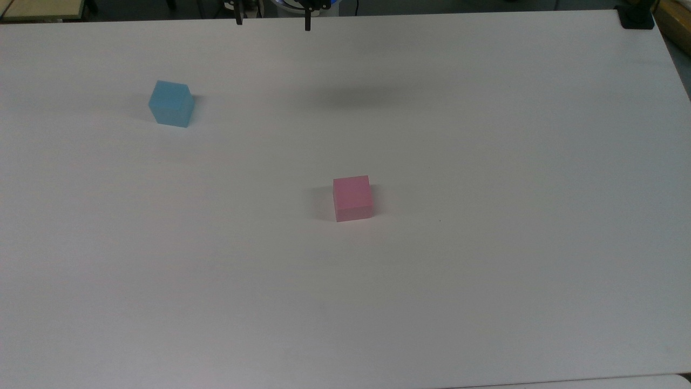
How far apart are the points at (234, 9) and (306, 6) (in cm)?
9.8
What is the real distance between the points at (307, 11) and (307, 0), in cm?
1.6
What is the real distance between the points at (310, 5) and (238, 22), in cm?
10.5
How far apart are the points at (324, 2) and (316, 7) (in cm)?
1.8
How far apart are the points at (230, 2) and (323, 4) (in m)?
0.118
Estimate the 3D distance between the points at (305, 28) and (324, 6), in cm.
5.1
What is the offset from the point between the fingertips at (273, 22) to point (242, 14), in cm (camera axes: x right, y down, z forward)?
-4.2, -0.8, -0.7
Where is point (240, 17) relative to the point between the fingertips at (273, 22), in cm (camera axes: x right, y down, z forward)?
-4.1, -0.1, -1.8
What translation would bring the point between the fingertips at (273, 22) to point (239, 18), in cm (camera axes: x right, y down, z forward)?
-4.2, 0.2, -1.9
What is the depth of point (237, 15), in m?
0.638
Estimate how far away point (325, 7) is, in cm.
61.7
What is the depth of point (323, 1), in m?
0.609
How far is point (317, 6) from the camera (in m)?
0.624
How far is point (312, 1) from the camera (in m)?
0.618
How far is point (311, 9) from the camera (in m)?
0.620
